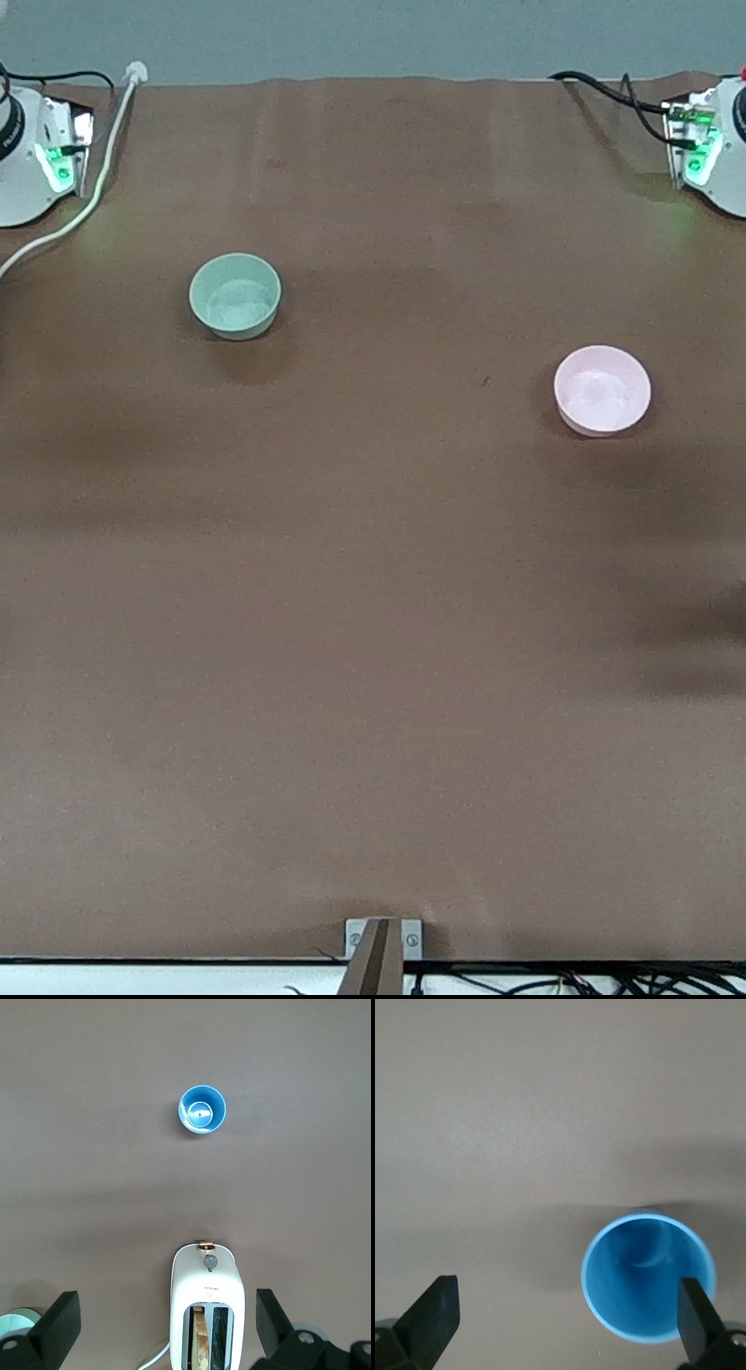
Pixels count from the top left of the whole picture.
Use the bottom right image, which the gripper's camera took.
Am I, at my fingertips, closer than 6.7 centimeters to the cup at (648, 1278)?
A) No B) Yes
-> A
